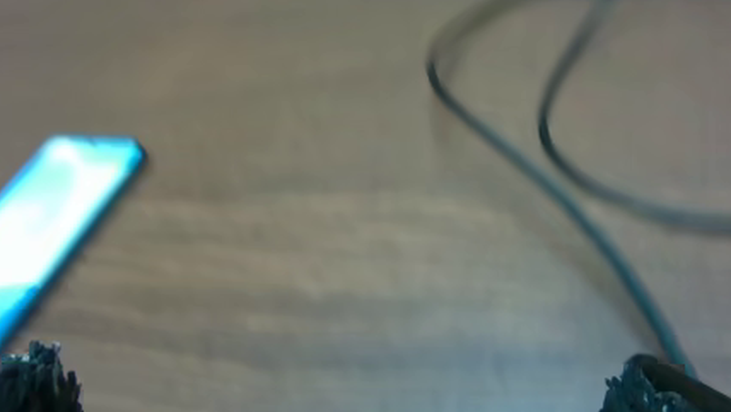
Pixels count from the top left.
Along the camera's viewing axis, pixel column 195, row 123 is 34.4 centimeters out.
Along the camera's viewing axis, pixel column 67, row 40 is 47.2 centimeters out.
Along the camera's viewing axis, pixel column 52, row 223 is 29.2 centimeters out.
Along the camera's viewing axis, pixel column 298, row 341 is 22.7 centimeters out.
Along the camera's viewing axis, pixel column 598, row 216 is 24.0 centimeters out.
Along the camera's viewing axis, pixel column 123, row 166 is 31.3 centimeters out.
Relative to the camera, pixel column 723, row 164 sits at a depth of 24.6 centimeters.
